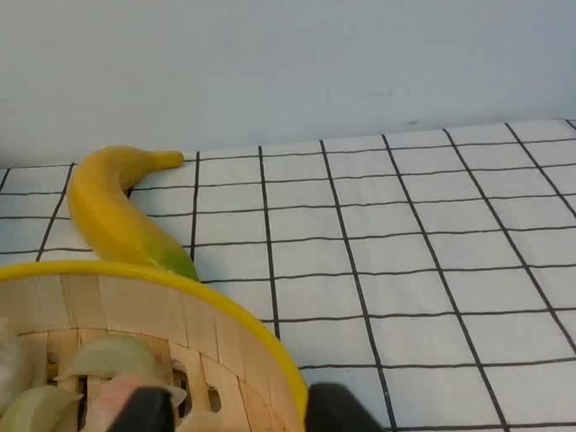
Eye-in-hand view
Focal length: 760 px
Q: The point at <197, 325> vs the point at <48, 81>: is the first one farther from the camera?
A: No.
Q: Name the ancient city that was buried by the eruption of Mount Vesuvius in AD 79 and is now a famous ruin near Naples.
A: Pompeii
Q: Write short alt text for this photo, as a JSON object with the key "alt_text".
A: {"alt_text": "A banana on a white surface with a dark grid, behind a round yellow-rimmed basket holding several pale items"}
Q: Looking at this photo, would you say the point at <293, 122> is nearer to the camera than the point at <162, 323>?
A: No.
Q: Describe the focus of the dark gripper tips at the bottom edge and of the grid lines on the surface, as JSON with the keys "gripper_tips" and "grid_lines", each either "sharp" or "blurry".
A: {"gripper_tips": "blurry", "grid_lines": "sharp"}
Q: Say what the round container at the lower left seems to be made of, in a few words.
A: bamboo or thin wood
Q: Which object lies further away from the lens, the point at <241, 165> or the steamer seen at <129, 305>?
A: The point at <241, 165>.
